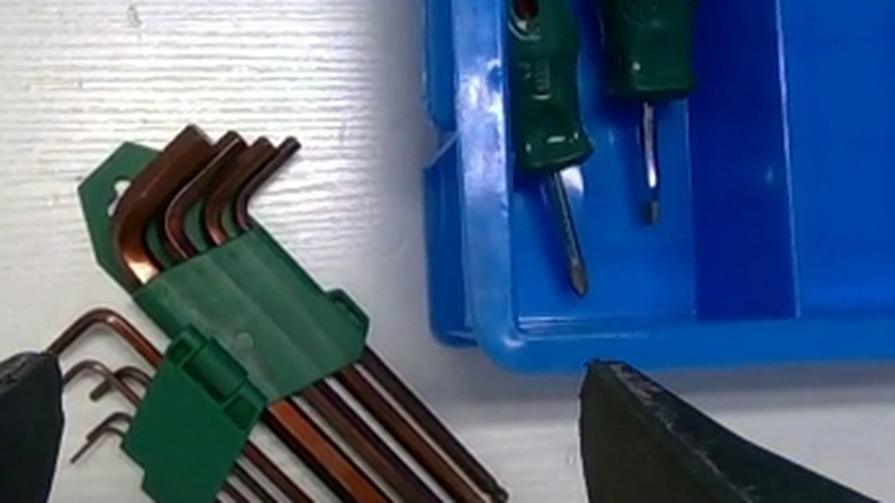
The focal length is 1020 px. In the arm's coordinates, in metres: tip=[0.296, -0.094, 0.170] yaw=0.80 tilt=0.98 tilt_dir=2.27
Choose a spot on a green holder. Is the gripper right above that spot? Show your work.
Green holder: pixel (254, 328)
Going straight down, the gripper lands at: (262, 370)
Error right in the image ≈ -0.003 m
Error up in the image ≈ 0.011 m
Image right, in the arm's axes = (cos(yaw), sin(yaw)) = (cos(0.80), sin(0.80)) = (0.697, 0.717)
Image up, in the arm's axes = (-sin(yaw), cos(yaw)) = (-0.717, 0.697)
Move = error right × image right + error up × image up = -0.003 × (0.697, 0.717) + 0.011 × (-0.717, 0.697) = (-0.010, 0.006) m
Goal = tip + move = (0.296, -0.094) + (-0.010, 0.006) = (0.286, -0.088) m
Distance to move = √((-0.010)² + 0.006²) = 0.012 m
Lined up (within 0.02 m)? 0.012 < 0.02, so yes
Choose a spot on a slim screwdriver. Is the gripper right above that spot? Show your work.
Slim screwdriver: pixel (545, 114)
Going straight down, the gripper lands at: (262, 370)
Error right in the image ≈ 0.078 m
Error up in the image ≈ 0.072 m
Image right, in the arm's axes = (cos(yaw), sin(yaw)) = (cos(0.80), sin(0.80)) = (0.697, 0.717)
Image up, in the arm's axes = (-sin(yaw), cos(yaw)) = (-0.717, 0.697)
Move = error right × image right + error up × image up = 0.078 × (0.697, 0.717) + 0.072 × (-0.717, 0.697) = (0.003, 0.106) m
Goal = tip + move = (0.296, -0.094) + (0.003, 0.106) = (0.299, 0.012) m
Distance to move = √(0.003² + 0.106²) = 0.106 m
Lined up (within 0.02 m)? 0.106 ≥ 0.02, so no
